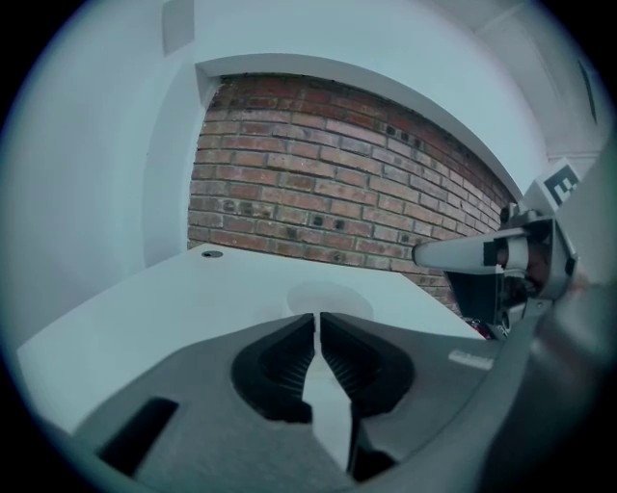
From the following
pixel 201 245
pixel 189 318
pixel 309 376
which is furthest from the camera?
pixel 201 245

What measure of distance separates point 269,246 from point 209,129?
1.665 feet

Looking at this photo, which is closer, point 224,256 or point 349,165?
point 224,256

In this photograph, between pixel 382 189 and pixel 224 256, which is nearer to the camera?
pixel 224 256

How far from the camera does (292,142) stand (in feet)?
1.413

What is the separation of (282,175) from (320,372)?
19.88 inches

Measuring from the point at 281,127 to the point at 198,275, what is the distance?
52.1cm

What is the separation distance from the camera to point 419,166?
0.467 meters

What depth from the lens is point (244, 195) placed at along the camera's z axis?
46.0cm

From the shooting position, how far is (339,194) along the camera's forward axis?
480 millimetres

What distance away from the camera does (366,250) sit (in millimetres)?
532

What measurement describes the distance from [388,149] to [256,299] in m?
0.638

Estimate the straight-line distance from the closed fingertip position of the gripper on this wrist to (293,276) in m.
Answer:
0.281

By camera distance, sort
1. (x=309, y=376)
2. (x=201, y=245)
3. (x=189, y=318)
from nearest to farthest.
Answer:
(x=309, y=376), (x=189, y=318), (x=201, y=245)

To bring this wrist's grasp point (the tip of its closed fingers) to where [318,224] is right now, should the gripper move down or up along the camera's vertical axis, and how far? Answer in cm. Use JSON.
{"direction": "up", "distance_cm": 12.6}

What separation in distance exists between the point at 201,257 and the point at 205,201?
222mm

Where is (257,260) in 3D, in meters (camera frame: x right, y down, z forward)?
(-0.166, 0.047, 0.443)

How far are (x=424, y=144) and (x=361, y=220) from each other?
1.489ft

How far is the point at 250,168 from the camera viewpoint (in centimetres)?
44.1

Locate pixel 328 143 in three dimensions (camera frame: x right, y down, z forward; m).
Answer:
(0.061, -0.351, 0.439)

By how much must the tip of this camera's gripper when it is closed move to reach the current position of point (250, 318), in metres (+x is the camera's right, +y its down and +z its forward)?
(-0.105, 0.064, 0.100)

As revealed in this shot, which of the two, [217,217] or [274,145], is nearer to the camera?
[274,145]

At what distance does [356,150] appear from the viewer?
448 millimetres

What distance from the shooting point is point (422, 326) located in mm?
238

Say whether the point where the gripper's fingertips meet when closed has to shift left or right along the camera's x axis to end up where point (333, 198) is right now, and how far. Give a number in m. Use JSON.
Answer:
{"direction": "right", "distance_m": 0.069}

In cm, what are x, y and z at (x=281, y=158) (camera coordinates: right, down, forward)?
(-9.9, -29.4, 44.1)

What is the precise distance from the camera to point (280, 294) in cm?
29.7
